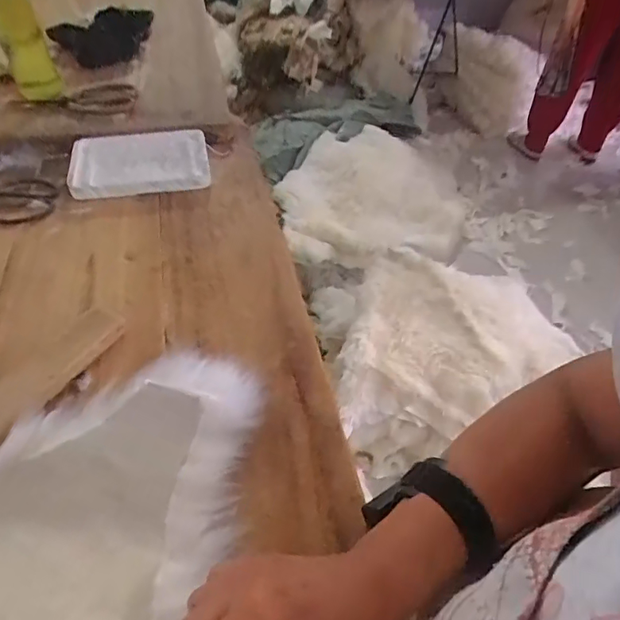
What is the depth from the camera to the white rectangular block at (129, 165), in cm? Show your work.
Opposite edges: (67, 171), (208, 158)
Physical size across the view ≈ 20.5 cm
Size in the image = sqrt((208 - 67)^2 + (171 - 158)^2) = 142 px
Focal length ≈ 490 px
Depth = focal length * physical size / size in the image = 490 * 20.5 / 142 = 70.7 cm
